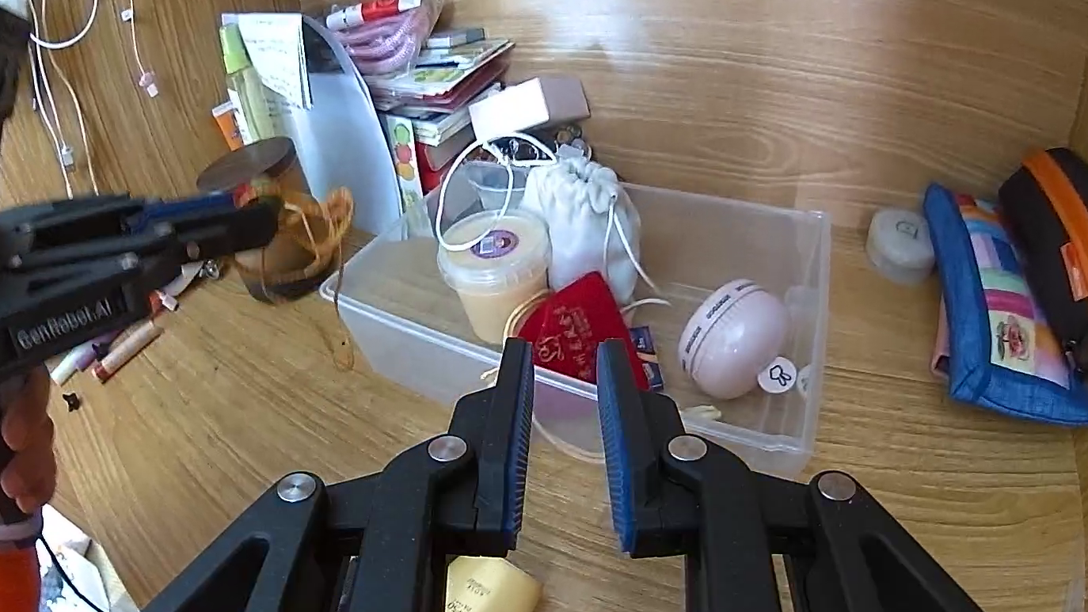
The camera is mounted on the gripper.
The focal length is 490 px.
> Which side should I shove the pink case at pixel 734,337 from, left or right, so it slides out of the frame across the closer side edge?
Left
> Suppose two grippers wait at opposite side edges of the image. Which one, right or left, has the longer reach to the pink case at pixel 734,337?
Left
